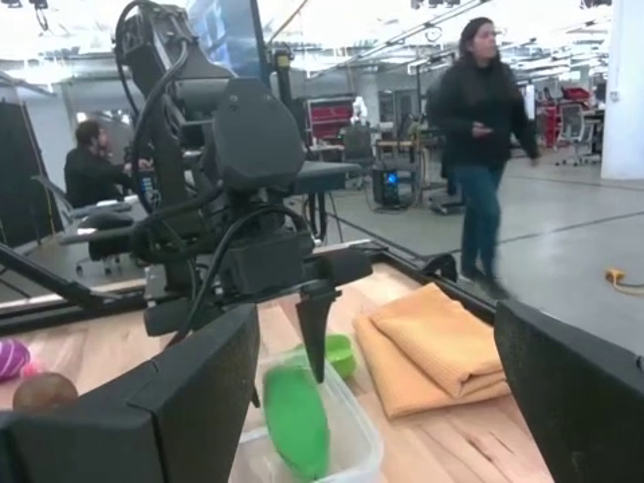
* **the tub near (360, 431) depth from viewpoint:** 31 cm
* **point (293, 400) depth estimate:** 31 cm
* **point (341, 201) farther than point (548, 287) by:** 303 cm
